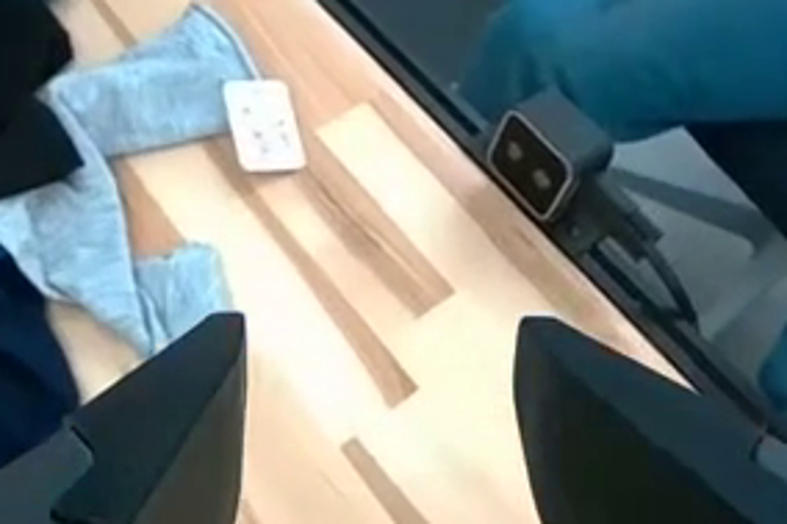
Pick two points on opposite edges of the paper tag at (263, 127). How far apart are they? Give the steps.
Actual span ≈ 4.8 cm
Edges: (253, 82), (274, 171)
Span in the image = √((274 − 253)² + (171 − 82)²) = 91 px
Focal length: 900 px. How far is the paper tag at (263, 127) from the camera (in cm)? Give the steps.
Distance from the camera = focal length × actual span / span in the image = 900 × 4.8 / 91 = 47.5 cm
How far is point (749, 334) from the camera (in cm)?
128.3
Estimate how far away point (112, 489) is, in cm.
6.3
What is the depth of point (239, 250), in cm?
42.1
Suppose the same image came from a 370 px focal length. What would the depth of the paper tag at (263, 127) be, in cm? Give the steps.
Distance from the camera = focal length × actual span / span in the image = 370 × 4.8 / 91 = 19.5 cm
